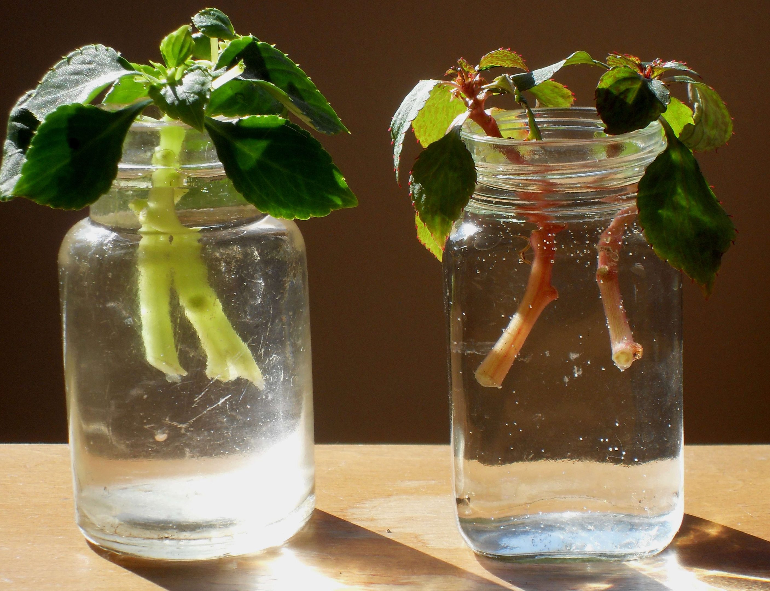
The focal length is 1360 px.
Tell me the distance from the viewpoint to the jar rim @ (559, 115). 0.461 metres or so.
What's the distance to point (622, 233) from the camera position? About 0.445 metres.
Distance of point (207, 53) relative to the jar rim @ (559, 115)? It's about 0.121 metres.
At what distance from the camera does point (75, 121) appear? Roughly 0.411 metres.
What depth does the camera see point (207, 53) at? 0.462 metres.
